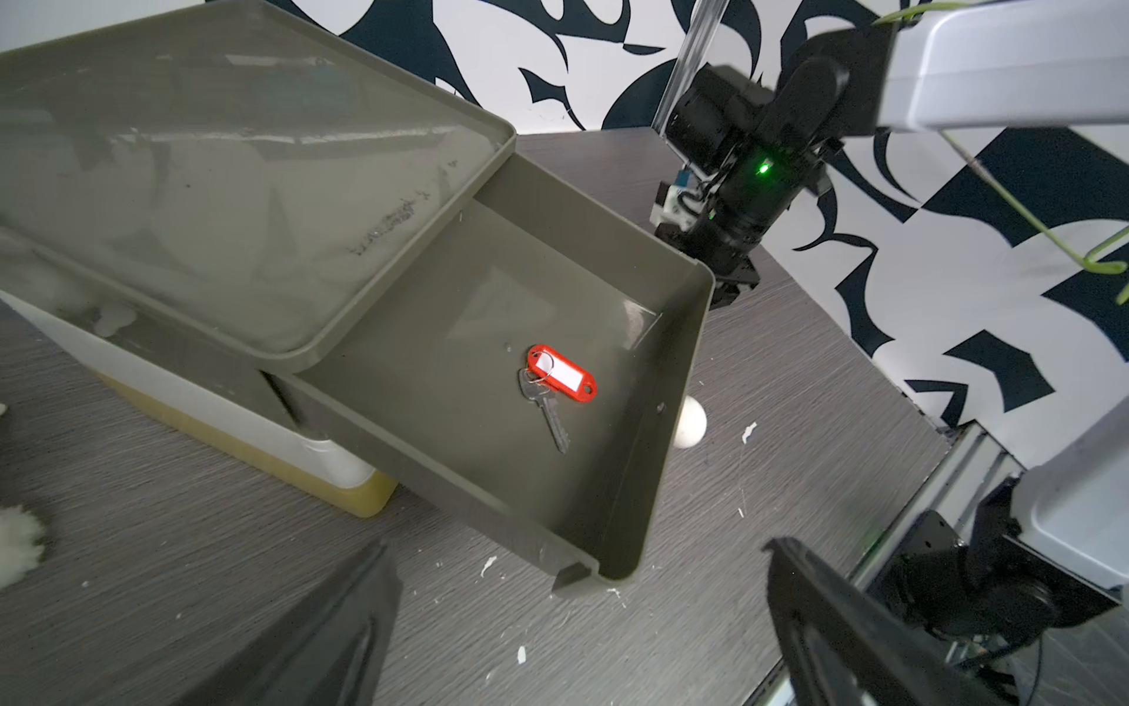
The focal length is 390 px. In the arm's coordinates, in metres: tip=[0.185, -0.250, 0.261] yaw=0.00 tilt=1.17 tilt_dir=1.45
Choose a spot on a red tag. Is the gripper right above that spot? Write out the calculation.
Red tag: at (550, 366)
Where the gripper would land: (481, 640)
Error right in the picture ~ 0.011 m
Error up in the picture ~ 0.120 m
Picture right, in the arm's axes = (cos(yaw), sin(yaw)) = (cos(0.00), sin(0.00)) = (1.000, 0.000)
Picture up, in the arm's axes = (-sin(yaw), cos(yaw)) = (0.000, 1.000)
Move = error right * picture right + error up * picture up = 0.011 * (1.000, 0.000) + 0.120 * (0.000, 1.000) = (0.011, 0.120) m
Goal = tip + move = (0.185, -0.250) + (0.011, 0.120) = (0.196, -0.130) m
Length of the move = sqrt(0.011**2 + 0.120**2) = 0.121 m
Lined up (within 0.02 m)? 0.121 >= 0.02, so no
